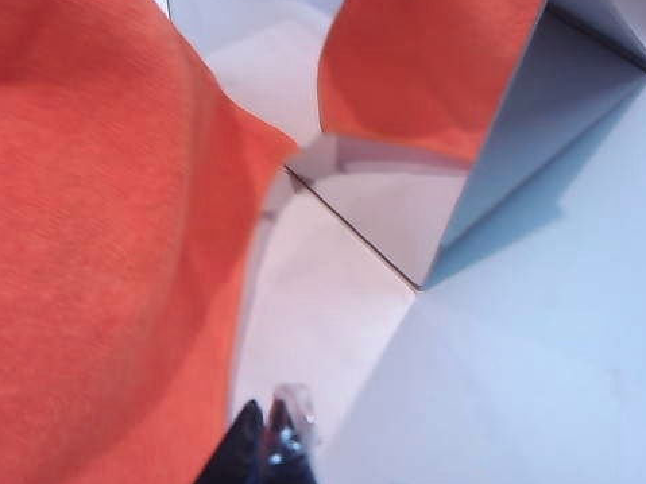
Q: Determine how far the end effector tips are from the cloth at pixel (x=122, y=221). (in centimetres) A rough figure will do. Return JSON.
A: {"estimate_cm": 16}
